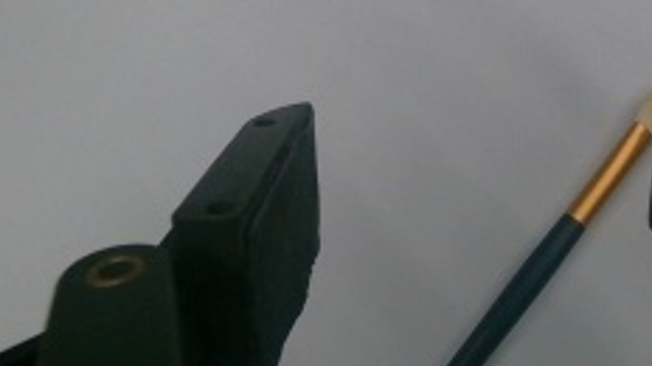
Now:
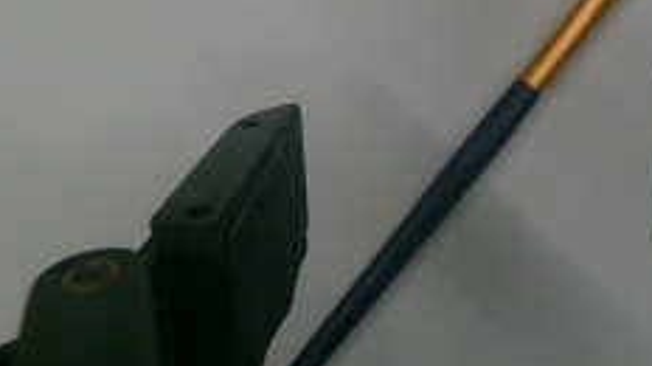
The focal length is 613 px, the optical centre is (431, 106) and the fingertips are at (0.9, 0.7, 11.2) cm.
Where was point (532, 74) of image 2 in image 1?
[577, 210]
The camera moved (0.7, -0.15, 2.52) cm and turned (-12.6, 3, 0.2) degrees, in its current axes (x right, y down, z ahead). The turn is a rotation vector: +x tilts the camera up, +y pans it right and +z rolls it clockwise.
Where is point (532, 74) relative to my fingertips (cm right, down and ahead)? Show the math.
Same point in image 1: (577, 210)
Lens distortion: small
Without the rotation = (577, 210) rotated by (12.6, -3, -0.2) degrees = (542, 73)
Shift in x = 542 - 532 = 10 px
Pixels from centre = 542 - 431 = 111 px
Depth = (focal length · move right - pixels from centre · move ahead) / shift = (613 · 0.7 - 111 · 2.52) / 10 = (429.1 - 279.72) / 10 = 149.38 / 10 = 14.9 cm
Right of the camera = (x - centre x) · depth / focal length = (532 - 431) · 14.9 / 613 = 2.5 cm
Down from the camera = (y - centre y) · depth / focal length = (74 - 106) · 14.9 / 613 = -0.8 cm
From the fingertips = (right, down, depth) - fingertips = (2.5, -0.8, 14.9) - (0.9, 0.7, 11.2) = (1.6, -1.5, 3.7) cm
Between the fingers? no
